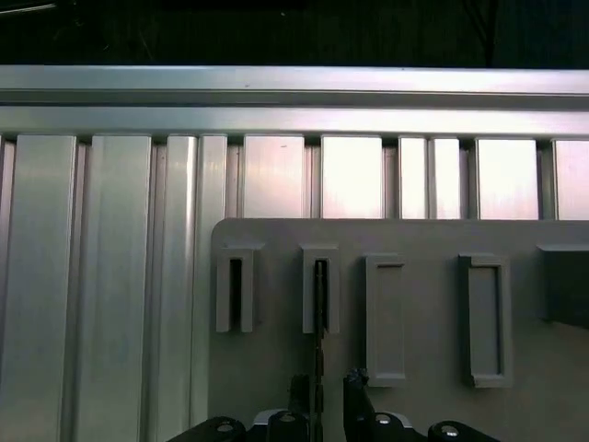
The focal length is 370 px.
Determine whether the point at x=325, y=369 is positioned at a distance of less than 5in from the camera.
No
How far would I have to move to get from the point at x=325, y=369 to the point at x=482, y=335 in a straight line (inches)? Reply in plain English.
Just about 2.9in.
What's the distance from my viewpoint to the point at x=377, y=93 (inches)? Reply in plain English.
The depth is 7.3in.
